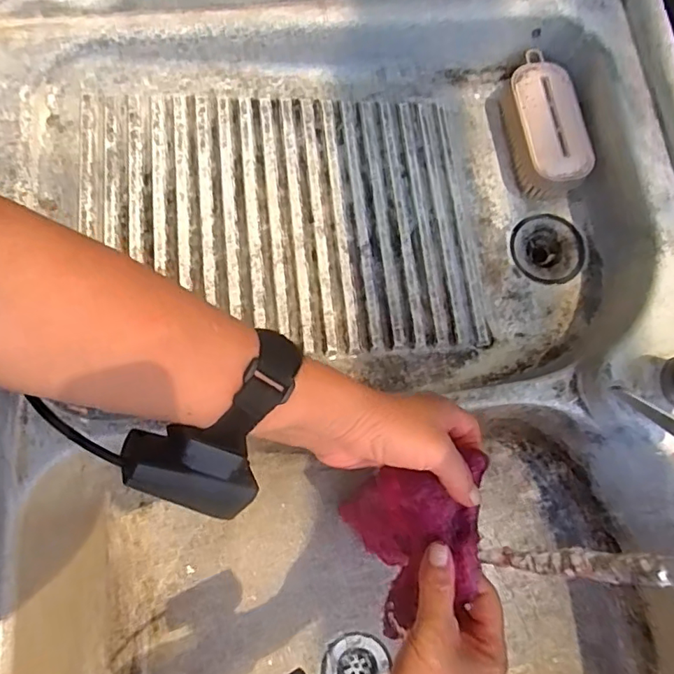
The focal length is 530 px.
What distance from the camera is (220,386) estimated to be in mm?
258

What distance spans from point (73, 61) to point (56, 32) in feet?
0.082

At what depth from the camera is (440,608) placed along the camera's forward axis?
1.057 ft

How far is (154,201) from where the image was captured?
0.436 m

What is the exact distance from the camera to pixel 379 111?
501mm

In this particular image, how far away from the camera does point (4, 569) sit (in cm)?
34.1

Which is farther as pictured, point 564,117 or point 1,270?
point 564,117

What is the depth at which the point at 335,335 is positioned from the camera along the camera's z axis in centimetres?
43.3

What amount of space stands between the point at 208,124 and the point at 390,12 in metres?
0.188

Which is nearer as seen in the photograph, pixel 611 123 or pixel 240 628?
pixel 611 123

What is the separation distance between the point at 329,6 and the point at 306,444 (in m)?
0.381

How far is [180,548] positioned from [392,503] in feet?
0.830

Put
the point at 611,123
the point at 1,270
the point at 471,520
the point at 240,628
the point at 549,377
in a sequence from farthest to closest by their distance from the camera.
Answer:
the point at 240,628 → the point at 611,123 → the point at 549,377 → the point at 471,520 → the point at 1,270

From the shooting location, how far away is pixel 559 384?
413mm

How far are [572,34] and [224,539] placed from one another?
0.574 meters

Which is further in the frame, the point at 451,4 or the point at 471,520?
the point at 451,4

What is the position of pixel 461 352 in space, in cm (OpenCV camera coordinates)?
(10.6, 1.3, 45.1)

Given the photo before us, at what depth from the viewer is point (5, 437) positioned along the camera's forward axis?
363 millimetres

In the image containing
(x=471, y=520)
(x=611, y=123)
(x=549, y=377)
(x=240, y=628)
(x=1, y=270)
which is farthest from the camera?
(x=240, y=628)

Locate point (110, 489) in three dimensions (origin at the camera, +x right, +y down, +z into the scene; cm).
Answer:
(-20.0, 13.4, 46.3)

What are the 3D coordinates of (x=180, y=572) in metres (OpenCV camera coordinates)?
(-0.150, 0.227, 0.506)

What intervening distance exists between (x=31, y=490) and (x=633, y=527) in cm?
47.0

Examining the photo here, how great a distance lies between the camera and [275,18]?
1.494 feet
